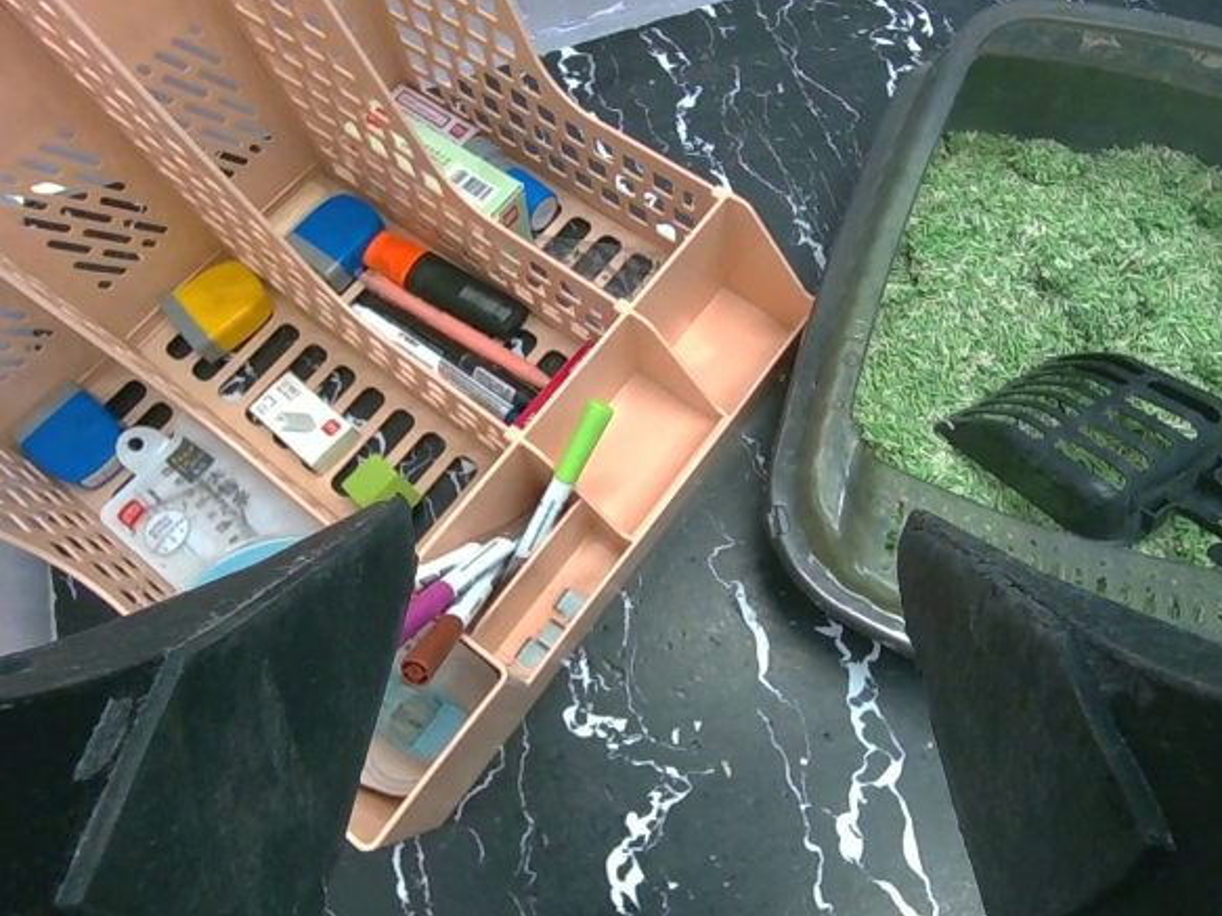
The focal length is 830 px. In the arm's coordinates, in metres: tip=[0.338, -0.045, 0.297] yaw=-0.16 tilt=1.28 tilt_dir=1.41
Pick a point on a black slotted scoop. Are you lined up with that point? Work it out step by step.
Black slotted scoop: at (1101, 437)
Where the gripper would land if lowered straight down: (662, 685)
Offset right in the image ≈ 0.204 m
Offset up in the image ≈ 0.103 m
Image right, in the arm's axes = (cos(yaw), sin(yaw)) = (cos(-0.16), sin(-0.16)) = (0.987, -0.159)
Image up, in the arm's axes = (-sin(yaw), cos(yaw)) = (0.159, 0.987)
Move = offset right × image right + offset up × image up = 0.204 × (0.987, -0.159) + 0.103 × (0.159, 0.987) = (0.218, 0.069) m
New position = tip + move = (0.338, -0.045) + (0.218, 0.069) = (0.556, 0.024) m
Distance to move = √(0.218² + 0.069²) = 0.229 m
Lined up (within 0.02 m)? 0.229 ≥ 0.02, so no
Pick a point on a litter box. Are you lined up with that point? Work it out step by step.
Litter box: at (1086, 78)
Where the gripper would land if lowered straight down: (662, 685)
Offset right in the image ≈ 0.237 m
Offset up in the image ≈ 0.315 m
Image right, in the arm's axes = (cos(yaw), sin(yaw)) = (cos(-0.16), sin(-0.16)) = (0.987, -0.159)
Image up, in the arm's axes = (-sin(yaw), cos(yaw)) = (0.159, 0.987)
Move = offset right × image right + offset up × image up = 0.237 × (0.987, -0.159) + 0.315 × (0.159, 0.987) = (0.284, 0.273) m
New position = tip + move = (0.338, -0.045) + (0.284, 0.273) = (0.622, 0.228) m
Distance to move = √(0.284² + 0.273²) = 0.394 m
Lined up (within 0.02 m)? 0.394 ≥ 0.02, so no
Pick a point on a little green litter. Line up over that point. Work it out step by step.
Little green litter: at (1044, 252)
Where the gripper would land if lowered straight down: (662, 685)
Offset right in the image ≈ 0.213 m
Offset up in the image ≈ 0.226 m
Image right, in the arm's axes = (cos(yaw), sin(yaw)) = (cos(-0.16), sin(-0.16)) = (0.987, -0.159)
Image up, in the arm's axes = (-sin(yaw), cos(yaw)) = (0.159, 0.987)
Move = offset right × image right + offset up × image up = 0.213 × (0.987, -0.159) + 0.226 × (0.159, 0.987) = (0.246, 0.189) m
New position = tip + move = (0.338, -0.045) + (0.246, 0.189) = (0.584, 0.144) m
Distance to move = √(0.246² + 0.189²) = 0.310 m
Already lined up (within 0.02 m)? 0.310 ≥ 0.02, so no
